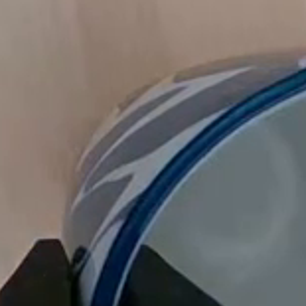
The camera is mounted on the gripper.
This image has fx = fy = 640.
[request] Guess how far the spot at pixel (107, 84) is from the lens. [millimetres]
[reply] 223 millimetres
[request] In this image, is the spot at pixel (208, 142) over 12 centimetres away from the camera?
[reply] nope
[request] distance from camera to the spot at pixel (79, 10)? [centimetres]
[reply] 21.5 centimetres
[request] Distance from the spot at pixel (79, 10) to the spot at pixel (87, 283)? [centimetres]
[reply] 14.4 centimetres
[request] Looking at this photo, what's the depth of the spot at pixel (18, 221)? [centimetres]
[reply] 22.8 centimetres
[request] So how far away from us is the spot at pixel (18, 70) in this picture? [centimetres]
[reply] 22.0 centimetres
